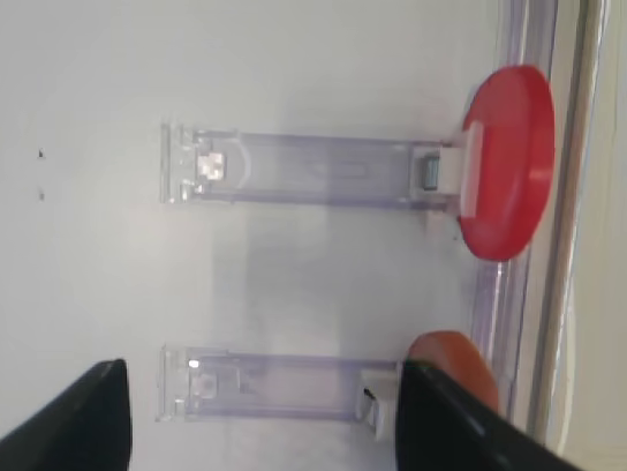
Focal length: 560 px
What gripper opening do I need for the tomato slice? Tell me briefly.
Something like 3.9 cm.
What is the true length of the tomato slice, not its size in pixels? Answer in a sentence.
It comes to about 7.9 cm.
